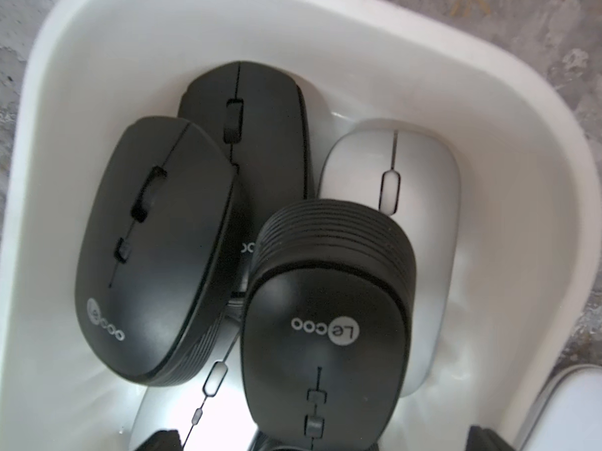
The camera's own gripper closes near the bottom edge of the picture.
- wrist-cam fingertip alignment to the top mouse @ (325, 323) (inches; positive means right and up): (+0.0, +1.0)
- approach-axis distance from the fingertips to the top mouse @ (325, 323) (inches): 0.8
